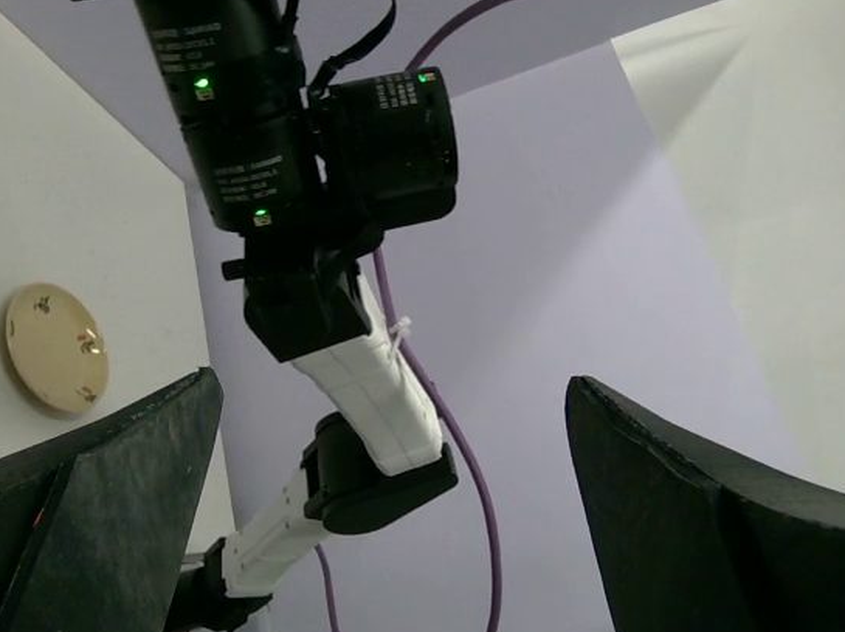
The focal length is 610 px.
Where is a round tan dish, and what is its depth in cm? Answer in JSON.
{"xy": [53, 347], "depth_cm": 68.2}
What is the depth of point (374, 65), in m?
1.053
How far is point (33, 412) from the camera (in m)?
0.626
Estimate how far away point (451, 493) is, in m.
0.962
